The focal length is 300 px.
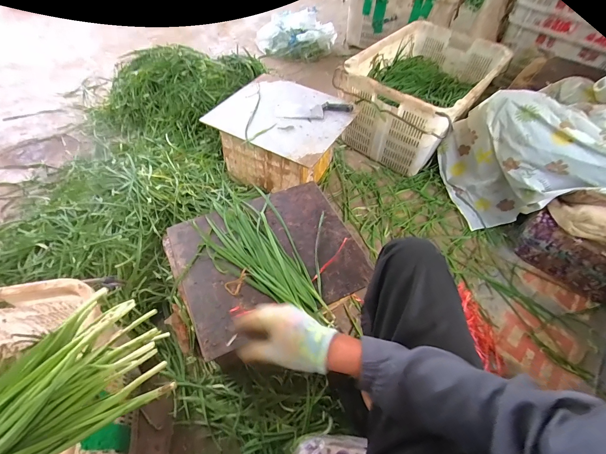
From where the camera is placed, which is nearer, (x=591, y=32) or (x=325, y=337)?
(x=325, y=337)

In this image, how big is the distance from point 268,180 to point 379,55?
2.293 feet

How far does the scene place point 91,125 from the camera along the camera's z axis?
1468mm

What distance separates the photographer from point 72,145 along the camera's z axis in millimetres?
1371

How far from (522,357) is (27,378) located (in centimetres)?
117.4

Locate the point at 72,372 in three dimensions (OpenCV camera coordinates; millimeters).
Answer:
(-244, 154, 315)

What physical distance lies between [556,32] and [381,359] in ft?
4.912

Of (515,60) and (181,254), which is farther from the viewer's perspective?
(515,60)

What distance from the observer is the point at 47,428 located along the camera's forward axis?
1.041 ft

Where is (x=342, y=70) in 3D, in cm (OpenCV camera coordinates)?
(15.0, -58.9, 112.1)

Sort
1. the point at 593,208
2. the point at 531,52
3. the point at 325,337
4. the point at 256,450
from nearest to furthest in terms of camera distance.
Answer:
the point at 325,337
the point at 256,450
the point at 593,208
the point at 531,52

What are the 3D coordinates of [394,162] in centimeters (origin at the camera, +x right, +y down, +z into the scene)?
(38.8, -27.3, 125.8)

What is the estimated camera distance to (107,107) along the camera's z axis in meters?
1.465

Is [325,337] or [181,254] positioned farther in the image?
[181,254]

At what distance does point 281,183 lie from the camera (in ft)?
3.691

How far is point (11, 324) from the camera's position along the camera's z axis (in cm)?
68.5

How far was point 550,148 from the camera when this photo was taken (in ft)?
2.665

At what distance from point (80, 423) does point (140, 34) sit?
99.02 inches

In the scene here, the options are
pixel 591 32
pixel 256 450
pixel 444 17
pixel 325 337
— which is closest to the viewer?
pixel 325 337

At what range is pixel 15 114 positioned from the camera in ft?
5.094

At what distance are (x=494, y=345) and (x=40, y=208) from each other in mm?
1665

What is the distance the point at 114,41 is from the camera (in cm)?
193.0

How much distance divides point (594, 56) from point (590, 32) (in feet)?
0.271
